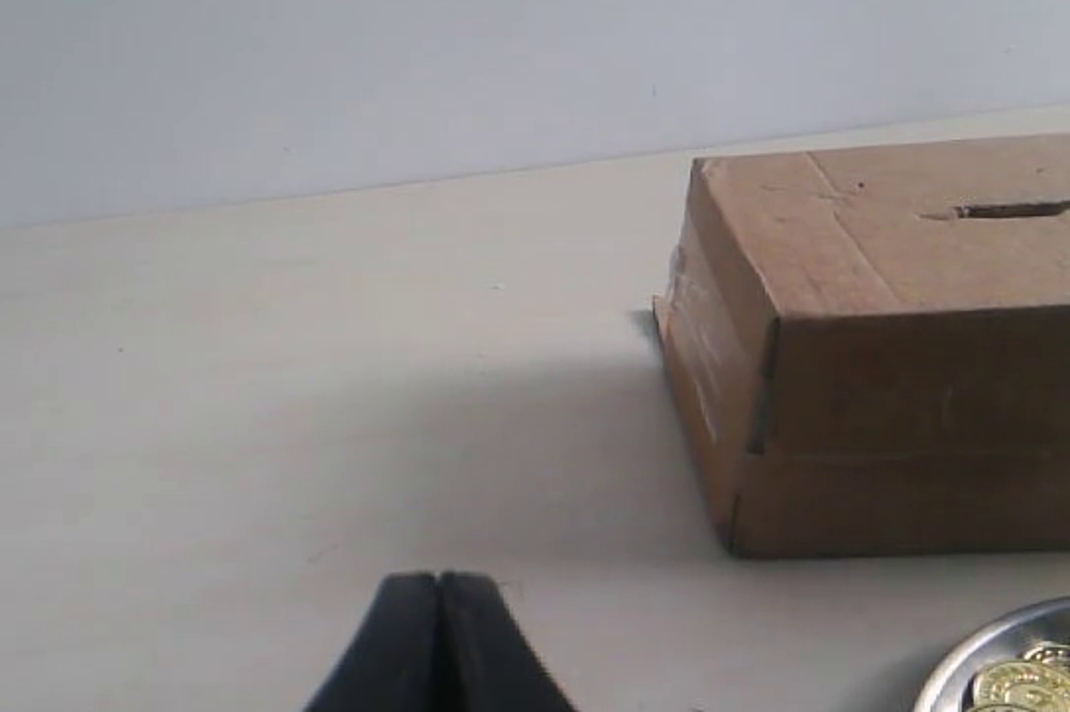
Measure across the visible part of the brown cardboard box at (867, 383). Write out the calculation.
Actual span: about 16.2 cm
Edge pixels: (859, 151), (874, 553)
Span in the image = sqrt((874 - 859)^2 + (553 - 151)^2) = 402 px
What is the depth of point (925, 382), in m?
0.309
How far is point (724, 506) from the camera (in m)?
0.361
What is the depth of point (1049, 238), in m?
0.327
